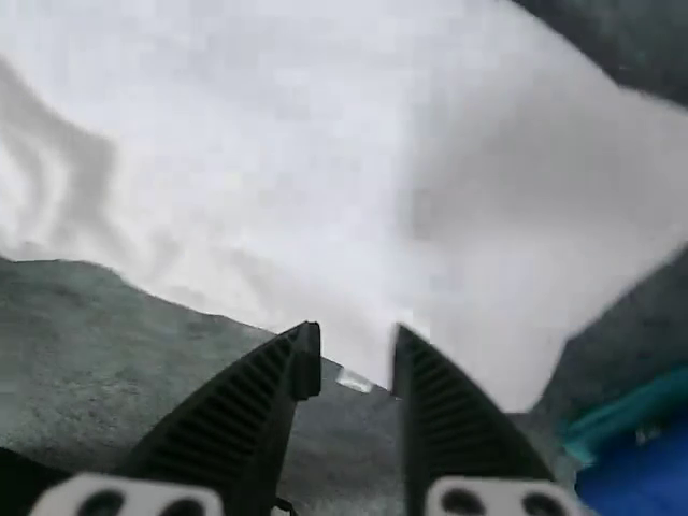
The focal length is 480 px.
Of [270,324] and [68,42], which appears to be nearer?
[68,42]

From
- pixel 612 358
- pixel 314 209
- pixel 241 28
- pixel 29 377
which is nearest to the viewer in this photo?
pixel 241 28

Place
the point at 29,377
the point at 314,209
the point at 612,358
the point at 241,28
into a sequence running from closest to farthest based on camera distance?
1. the point at 241,28
2. the point at 314,209
3. the point at 612,358
4. the point at 29,377

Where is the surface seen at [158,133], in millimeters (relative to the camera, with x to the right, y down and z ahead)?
(-66, -42, 163)

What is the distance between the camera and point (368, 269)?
0.611ft

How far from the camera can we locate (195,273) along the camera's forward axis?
19.2 centimetres

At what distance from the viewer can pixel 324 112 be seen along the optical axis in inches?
6.13

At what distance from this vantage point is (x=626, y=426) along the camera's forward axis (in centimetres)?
20.4

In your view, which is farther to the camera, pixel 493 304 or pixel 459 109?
pixel 493 304

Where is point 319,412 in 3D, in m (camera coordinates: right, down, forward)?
(-0.017, 0.073, 0.230)

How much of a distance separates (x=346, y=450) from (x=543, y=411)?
0.096m

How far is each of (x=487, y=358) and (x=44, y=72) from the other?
0.193 metres

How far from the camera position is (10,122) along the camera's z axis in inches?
6.44

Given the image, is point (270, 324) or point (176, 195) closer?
point (176, 195)

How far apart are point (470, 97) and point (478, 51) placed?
0.013 m

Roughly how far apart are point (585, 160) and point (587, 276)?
0.152ft

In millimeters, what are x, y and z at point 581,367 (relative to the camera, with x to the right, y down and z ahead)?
(95, 46, 205)

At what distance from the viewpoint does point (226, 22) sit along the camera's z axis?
14.4 cm

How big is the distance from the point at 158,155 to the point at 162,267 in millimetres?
47

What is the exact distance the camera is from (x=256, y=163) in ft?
0.546

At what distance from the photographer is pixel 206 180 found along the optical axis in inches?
6.72

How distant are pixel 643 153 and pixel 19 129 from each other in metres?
0.207

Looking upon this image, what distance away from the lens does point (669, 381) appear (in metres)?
0.199
